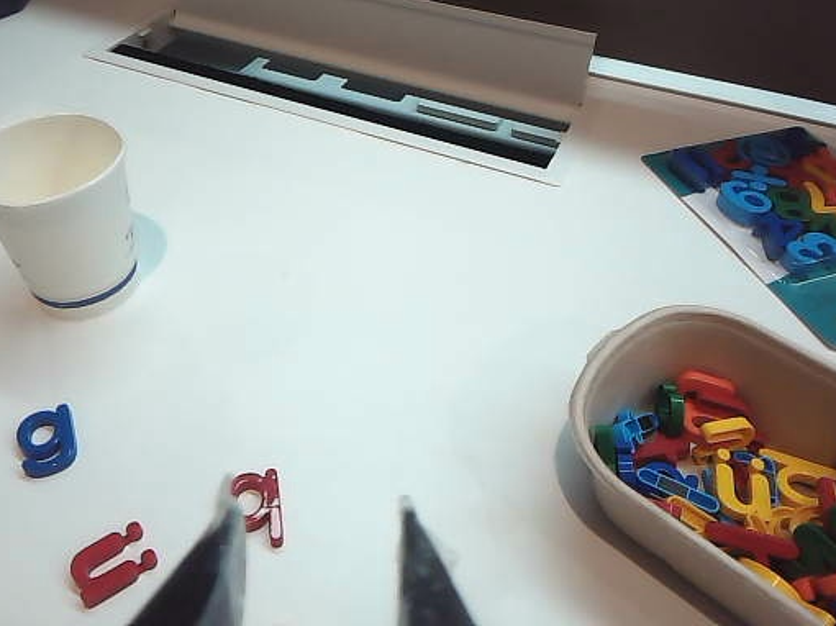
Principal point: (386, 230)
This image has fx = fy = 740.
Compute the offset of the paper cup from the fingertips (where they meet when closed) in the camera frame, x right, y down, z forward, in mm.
(-168, -65, 293)
